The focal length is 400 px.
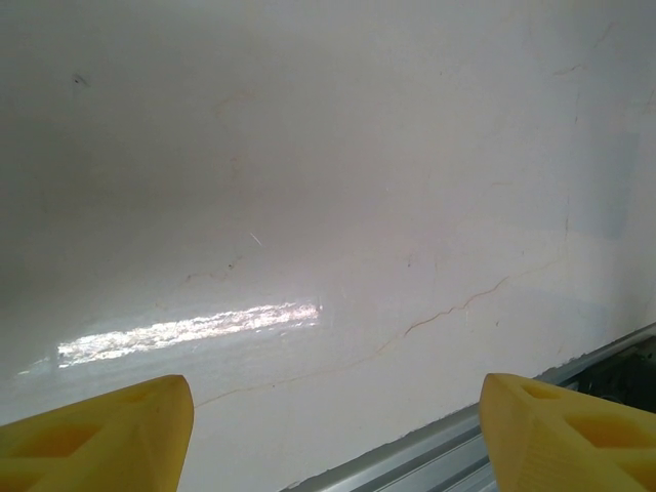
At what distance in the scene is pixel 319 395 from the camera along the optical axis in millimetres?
185

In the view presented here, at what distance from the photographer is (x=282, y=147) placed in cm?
15.3

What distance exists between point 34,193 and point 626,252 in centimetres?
45.3

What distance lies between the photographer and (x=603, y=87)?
0.967 ft

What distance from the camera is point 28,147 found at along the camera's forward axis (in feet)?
0.36

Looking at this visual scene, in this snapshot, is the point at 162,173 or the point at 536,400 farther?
the point at 162,173

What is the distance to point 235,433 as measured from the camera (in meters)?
0.16

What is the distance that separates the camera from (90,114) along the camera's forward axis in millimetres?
116

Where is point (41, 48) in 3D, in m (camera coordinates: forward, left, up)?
(0.107, 0.077, 0.053)

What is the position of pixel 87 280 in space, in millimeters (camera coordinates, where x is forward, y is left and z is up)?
(122, 74, -11)

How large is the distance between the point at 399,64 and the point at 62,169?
139 millimetres

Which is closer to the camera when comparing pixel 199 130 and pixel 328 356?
pixel 199 130

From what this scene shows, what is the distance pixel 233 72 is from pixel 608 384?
0.45 metres

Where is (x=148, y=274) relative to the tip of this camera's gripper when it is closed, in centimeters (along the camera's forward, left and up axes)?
(3.9, 6.1, 2.5)

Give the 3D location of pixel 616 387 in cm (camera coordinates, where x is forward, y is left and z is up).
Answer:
(40.1, -29.0, -14.3)

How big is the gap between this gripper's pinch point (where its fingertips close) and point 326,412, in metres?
0.11

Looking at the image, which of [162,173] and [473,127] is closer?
[162,173]

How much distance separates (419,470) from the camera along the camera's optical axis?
243 millimetres

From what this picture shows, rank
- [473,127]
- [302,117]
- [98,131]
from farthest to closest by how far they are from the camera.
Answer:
[473,127], [302,117], [98,131]

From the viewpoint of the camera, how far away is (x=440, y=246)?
0.22 metres

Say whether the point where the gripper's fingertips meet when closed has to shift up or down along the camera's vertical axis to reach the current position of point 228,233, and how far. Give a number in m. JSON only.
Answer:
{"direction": "up", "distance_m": 0.039}

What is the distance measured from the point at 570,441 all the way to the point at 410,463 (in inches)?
7.91

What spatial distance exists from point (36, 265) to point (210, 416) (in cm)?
8.2

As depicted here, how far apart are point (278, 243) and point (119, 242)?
2.23 inches

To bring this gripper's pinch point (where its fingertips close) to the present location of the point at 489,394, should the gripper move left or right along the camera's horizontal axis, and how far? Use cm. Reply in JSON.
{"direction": "right", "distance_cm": 3.4}

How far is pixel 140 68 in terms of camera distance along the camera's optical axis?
0.397 ft

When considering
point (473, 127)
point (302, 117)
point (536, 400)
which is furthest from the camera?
point (473, 127)
